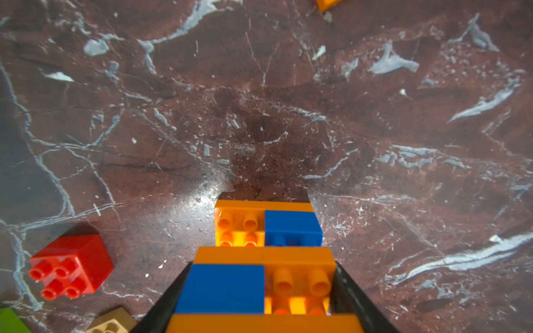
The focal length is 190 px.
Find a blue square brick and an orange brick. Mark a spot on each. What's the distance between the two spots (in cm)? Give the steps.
Blue square brick: at (221, 288), depth ≈ 7.3 cm
Orange brick: at (309, 320), depth ≈ 6.3 cm
Difference across the image ≈ 3.2 cm
Depth difference = 7.3 − 6.3 = 1.0 cm
Distance = √(difference across the image² + depth difference²) = √(3.2² + 1.0²) = 3.4 cm
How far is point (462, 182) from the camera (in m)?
0.12
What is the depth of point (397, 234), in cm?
13.6
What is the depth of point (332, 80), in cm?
10.4
